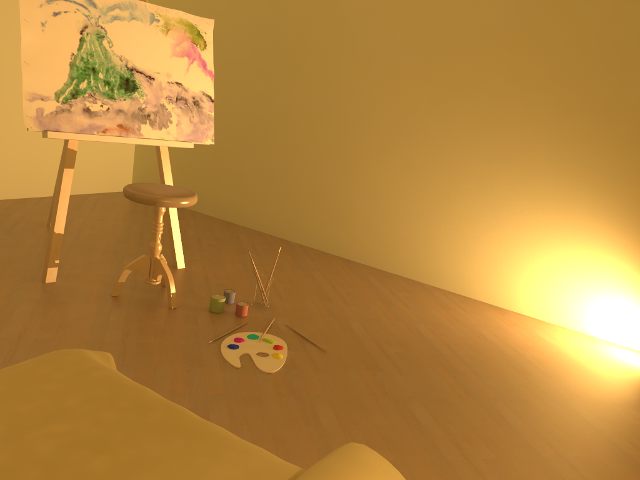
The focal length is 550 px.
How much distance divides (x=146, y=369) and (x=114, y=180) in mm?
3246

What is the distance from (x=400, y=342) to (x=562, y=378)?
0.79 m

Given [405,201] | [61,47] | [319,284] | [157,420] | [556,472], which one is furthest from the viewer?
[405,201]

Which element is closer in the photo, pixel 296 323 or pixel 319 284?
pixel 296 323

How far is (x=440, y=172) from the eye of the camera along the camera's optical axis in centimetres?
369

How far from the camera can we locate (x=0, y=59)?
384cm

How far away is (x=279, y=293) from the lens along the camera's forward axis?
317cm

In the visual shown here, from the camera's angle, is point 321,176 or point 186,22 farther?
point 321,176

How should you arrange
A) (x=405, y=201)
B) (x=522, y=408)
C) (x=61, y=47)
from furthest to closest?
(x=405, y=201), (x=61, y=47), (x=522, y=408)

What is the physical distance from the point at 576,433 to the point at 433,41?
8.22 ft

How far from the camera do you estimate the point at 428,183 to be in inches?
147

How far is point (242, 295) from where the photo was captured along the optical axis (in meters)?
3.03

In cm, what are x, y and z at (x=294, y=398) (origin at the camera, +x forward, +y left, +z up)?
(209, 10, -60)

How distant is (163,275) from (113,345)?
0.53m

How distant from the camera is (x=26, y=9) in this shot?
2.52m

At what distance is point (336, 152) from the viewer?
4.05 meters

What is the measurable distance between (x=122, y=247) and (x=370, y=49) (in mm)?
2123

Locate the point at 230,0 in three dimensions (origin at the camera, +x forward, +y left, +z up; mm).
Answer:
(4334, 696, 1874)

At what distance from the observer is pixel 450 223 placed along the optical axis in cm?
370

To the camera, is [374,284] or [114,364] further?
[374,284]

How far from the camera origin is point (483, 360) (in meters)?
2.73

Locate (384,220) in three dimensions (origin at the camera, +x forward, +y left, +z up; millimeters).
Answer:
(3934, -459, 135)

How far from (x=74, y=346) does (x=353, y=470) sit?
160cm
